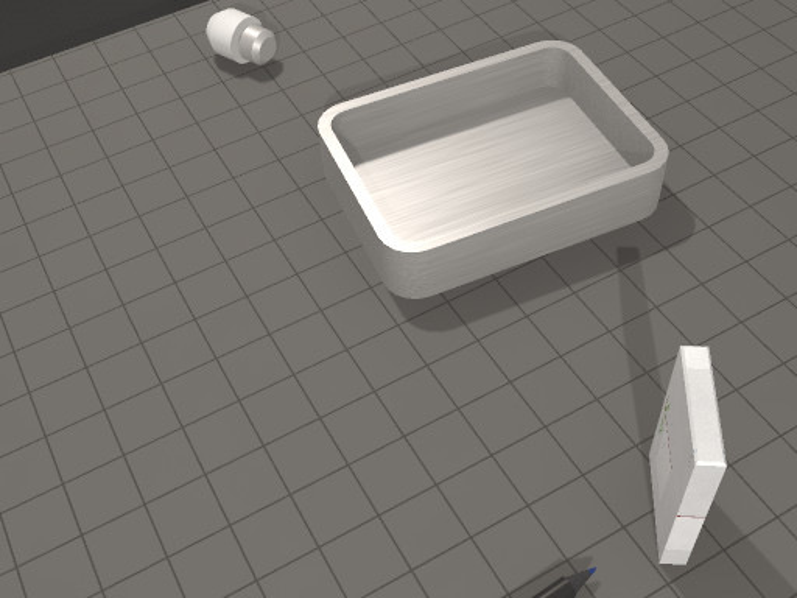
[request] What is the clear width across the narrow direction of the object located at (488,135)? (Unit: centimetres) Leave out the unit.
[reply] 8.5
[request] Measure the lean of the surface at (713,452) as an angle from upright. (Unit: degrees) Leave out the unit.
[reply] 89
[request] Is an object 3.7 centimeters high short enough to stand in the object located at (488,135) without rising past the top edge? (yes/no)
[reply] No.
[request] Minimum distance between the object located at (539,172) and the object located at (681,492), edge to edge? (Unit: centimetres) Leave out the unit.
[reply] 9.8
